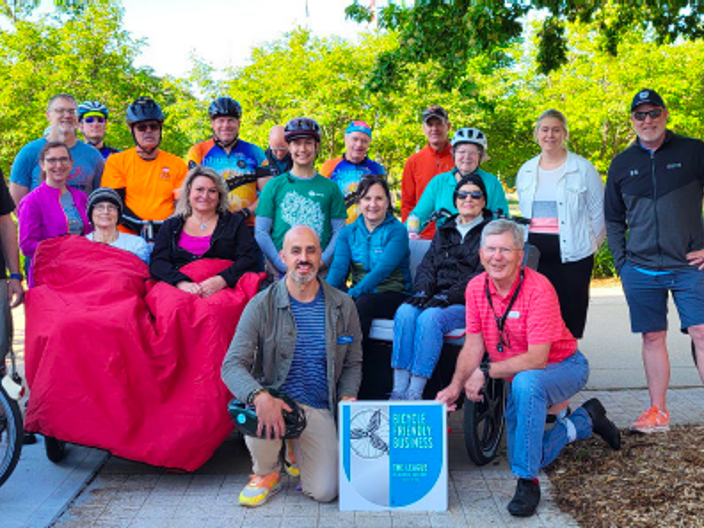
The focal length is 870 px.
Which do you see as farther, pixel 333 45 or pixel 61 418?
pixel 333 45

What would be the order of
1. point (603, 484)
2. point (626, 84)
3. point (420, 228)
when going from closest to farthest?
point (603, 484) < point (420, 228) < point (626, 84)

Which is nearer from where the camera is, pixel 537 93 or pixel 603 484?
pixel 603 484

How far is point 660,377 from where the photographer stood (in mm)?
5354

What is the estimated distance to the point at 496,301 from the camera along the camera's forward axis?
444 centimetres

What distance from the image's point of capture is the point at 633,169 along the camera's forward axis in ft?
17.5

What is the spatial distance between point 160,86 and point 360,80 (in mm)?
3709

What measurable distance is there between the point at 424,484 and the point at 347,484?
1.22 feet

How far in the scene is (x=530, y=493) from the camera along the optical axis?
13.6 ft

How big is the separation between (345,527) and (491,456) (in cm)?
120

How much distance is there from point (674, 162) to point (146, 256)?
3.19m

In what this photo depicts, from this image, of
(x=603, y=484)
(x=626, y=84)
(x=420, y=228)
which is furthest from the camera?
(x=626, y=84)

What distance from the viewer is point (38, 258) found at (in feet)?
16.2

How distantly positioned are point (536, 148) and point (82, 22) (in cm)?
771

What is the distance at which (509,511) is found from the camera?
4.12m

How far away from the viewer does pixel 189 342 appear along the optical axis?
461cm

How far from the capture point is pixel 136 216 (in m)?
5.83

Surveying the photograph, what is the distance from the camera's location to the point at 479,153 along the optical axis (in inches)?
226

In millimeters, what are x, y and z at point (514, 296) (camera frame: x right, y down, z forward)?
(811, 160, 4403)

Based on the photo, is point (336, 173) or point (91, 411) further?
point (336, 173)

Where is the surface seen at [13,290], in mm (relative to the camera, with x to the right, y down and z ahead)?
(-2075, 164, 5180)

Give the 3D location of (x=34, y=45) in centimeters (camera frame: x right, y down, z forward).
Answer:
(-496, -342, 1323)

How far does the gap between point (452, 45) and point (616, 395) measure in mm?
2755
